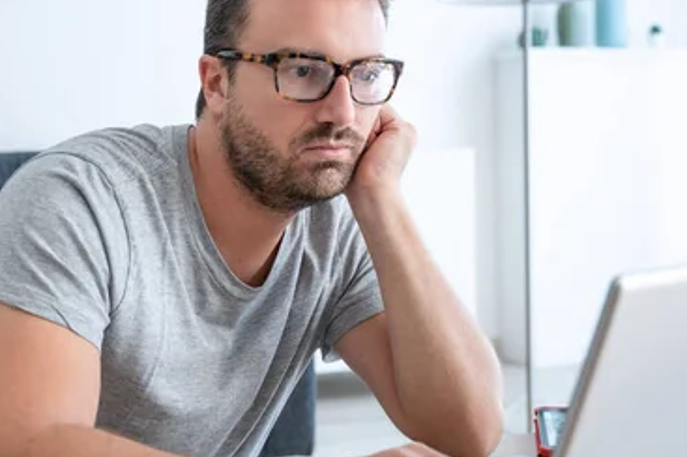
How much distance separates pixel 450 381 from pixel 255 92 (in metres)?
0.39

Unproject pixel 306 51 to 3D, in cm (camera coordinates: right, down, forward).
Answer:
(-4, -19, 125)

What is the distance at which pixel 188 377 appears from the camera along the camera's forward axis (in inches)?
51.3

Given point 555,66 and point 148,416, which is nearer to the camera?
point 148,416

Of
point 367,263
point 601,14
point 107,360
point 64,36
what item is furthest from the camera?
point 601,14

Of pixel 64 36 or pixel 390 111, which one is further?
pixel 64 36

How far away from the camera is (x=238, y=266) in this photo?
4.49ft

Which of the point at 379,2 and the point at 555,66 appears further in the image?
the point at 555,66

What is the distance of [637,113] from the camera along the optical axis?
446 cm

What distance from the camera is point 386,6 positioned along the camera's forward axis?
138 centimetres

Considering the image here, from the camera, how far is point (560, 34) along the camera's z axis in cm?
443

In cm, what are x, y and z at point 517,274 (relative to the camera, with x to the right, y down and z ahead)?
(65, 17, 438)

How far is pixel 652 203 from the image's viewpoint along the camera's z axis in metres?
4.53

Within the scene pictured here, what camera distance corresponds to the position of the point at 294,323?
1.43 metres

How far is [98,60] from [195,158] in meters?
2.50

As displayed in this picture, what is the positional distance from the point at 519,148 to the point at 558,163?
178 millimetres

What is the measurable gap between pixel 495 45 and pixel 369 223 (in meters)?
3.12

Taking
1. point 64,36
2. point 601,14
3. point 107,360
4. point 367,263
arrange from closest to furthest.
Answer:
point 107,360 → point 367,263 → point 64,36 → point 601,14

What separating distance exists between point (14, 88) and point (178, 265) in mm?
2566

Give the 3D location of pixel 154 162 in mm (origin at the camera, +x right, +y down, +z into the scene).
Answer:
(-217, -76, 1345)

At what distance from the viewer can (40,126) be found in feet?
12.2

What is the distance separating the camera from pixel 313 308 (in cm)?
144

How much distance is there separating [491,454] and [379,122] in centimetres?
46
